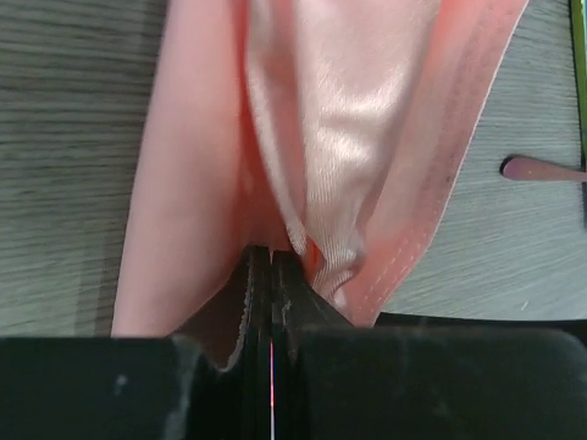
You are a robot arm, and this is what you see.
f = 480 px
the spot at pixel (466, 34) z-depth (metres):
0.150
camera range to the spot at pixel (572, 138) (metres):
0.256
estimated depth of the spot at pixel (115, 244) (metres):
0.123
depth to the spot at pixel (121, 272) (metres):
0.127
